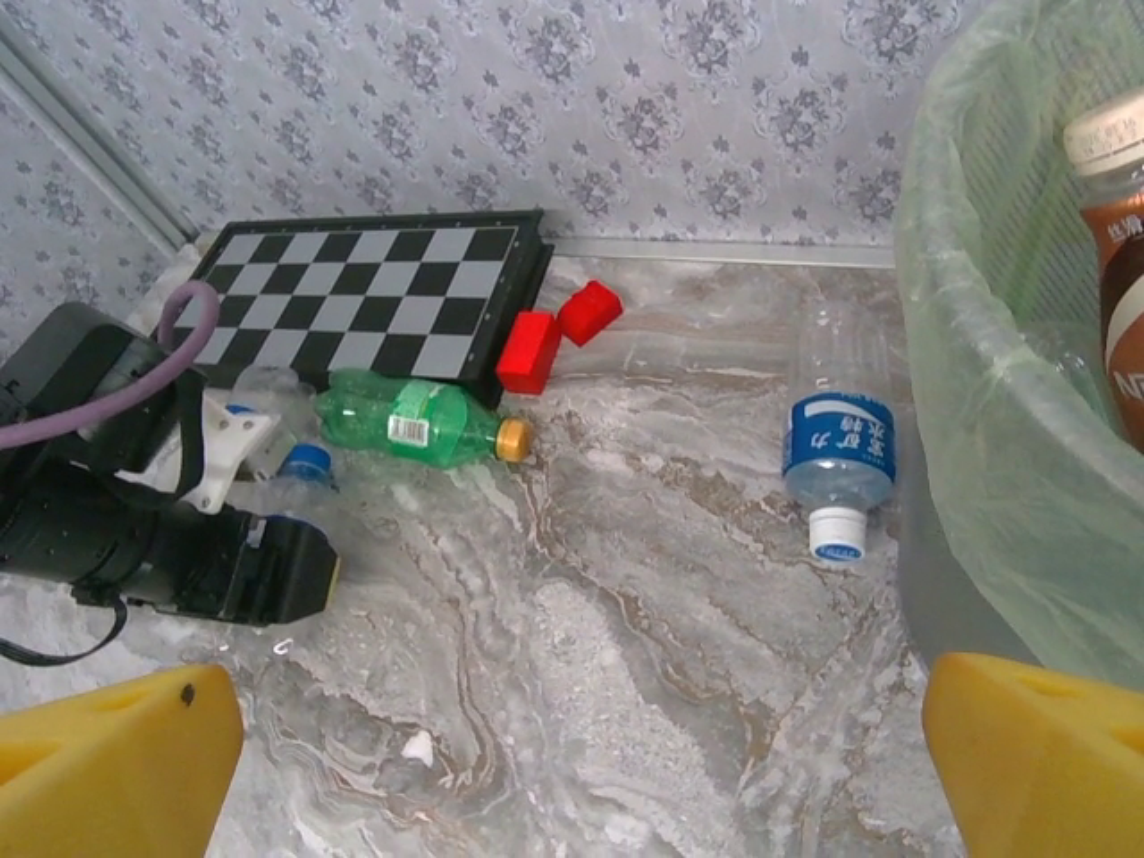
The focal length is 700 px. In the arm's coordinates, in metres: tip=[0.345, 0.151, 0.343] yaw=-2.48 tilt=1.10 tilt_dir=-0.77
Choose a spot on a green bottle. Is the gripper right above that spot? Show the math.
Green bottle: pixel (412, 419)
Going straight down, the gripper lands: below the picture
Error right in the picture: about -0.186 m
Error up in the picture: about 0.273 m
Picture right, in the arm's axes = (cos(yaw), sin(yaw)) = (cos(-2.48), sin(-2.48)) = (-0.789, -0.614)
Picture up, in the arm's axes = (-sin(yaw), cos(yaw)) = (0.614, -0.789)
Move = error right * picture right + error up * picture up = -0.186 * (-0.789, -0.614) + 0.273 * (0.614, -0.789) = (0.314, -0.101) m
Goal = tip + move = (0.345, 0.151) + (0.314, -0.101) = (0.659, 0.050) m
Length of the move = sqrt(0.314^2 + (-0.101)^2) = 0.330 m
Lined up (within 0.02 m)? 0.330 >= 0.02, so no
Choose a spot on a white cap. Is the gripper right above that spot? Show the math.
White cap: pixel (835, 526)
Going straight down, the gripper lands: below the picture
Error right in the picture: about 0.075 m
Error up in the picture: about 0.158 m
Picture right, in the arm's axes = (cos(yaw), sin(yaw)) = (cos(-2.48), sin(-2.48)) = (-0.789, -0.614)
Picture up, in the arm's axes = (-sin(yaw), cos(yaw)) = (0.614, -0.789)
Move = error right * picture right + error up * picture up = 0.075 * (-0.789, -0.614) + 0.158 * (0.614, -0.789) = (0.038, -0.171) m
Goal = tip + move = (0.345, 0.151) + (0.038, -0.171) = (0.383, -0.020) m
Length of the move = sqrt(0.038^2 + (-0.171)^2) = 0.175 m
Lined up (within 0.02 m)? 0.175 >= 0.02, so no
